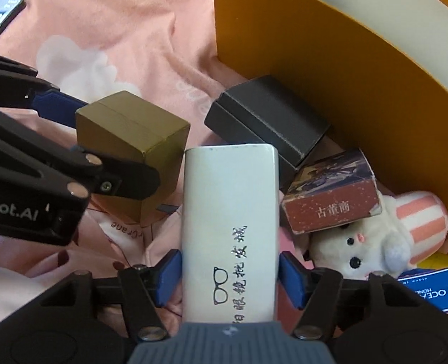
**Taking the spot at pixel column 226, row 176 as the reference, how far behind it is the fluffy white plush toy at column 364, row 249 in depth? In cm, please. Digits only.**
2.0

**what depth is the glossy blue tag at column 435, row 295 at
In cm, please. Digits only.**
10.3

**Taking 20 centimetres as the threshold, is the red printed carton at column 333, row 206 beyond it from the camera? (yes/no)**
No.

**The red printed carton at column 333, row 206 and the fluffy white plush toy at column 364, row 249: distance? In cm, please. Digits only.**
3.9

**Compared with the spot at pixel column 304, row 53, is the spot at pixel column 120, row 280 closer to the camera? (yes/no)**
Yes.

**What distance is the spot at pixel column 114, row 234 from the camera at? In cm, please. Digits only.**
17.7

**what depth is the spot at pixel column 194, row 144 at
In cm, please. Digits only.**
21.1

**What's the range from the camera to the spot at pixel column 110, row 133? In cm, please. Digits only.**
12.9

